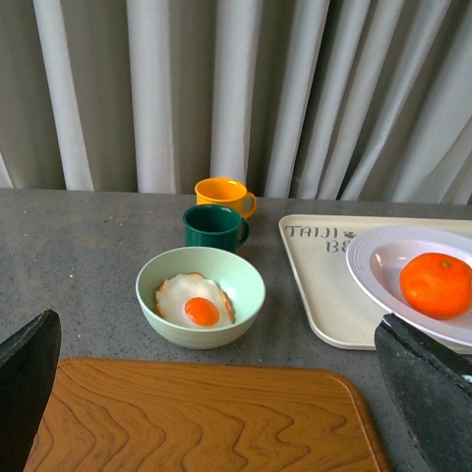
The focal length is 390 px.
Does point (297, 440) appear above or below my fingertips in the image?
below
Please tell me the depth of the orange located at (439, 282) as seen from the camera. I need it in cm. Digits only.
40.4
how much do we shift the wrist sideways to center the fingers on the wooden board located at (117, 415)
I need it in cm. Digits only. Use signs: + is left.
+5.8
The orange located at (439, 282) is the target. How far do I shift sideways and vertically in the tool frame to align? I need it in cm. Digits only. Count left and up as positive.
-26.1, -17.0
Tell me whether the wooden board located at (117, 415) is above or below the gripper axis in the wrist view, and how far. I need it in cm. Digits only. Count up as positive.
-21.0
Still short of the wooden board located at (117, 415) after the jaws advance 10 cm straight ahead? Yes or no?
yes
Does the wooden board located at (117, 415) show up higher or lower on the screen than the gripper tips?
lower
